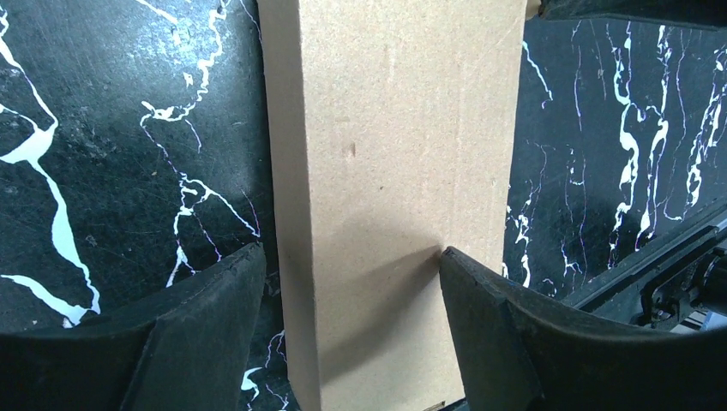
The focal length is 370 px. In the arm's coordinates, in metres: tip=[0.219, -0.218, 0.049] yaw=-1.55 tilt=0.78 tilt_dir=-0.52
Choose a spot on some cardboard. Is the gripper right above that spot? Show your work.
Cardboard: pixel (392, 72)
Spot straight below the gripper: (350, 252)
Offset right in the image ≈ 0.006 m
Offset up in the image ≈ 0.068 m
Image right, in the arm's axes = (cos(yaw), sin(yaw)) = (cos(-1.55), sin(-1.55)) = (0.021, -1.000)
Image up, in the arm's axes = (-sin(yaw), cos(yaw)) = (1.000, 0.021)
Move = offset right × image right + offset up × image up = 0.006 × (0.021, -1.000) + 0.068 × (1.000, 0.021) = (0.068, -0.005) m
Target = tip + move = (0.219, -0.218) + (0.068, -0.005) = (0.287, -0.223) m
Length of the move = √(0.068² + (-0.005)²) = 0.068 m
Lined up (within 0.02 m)? 0.068 ≥ 0.02, so no
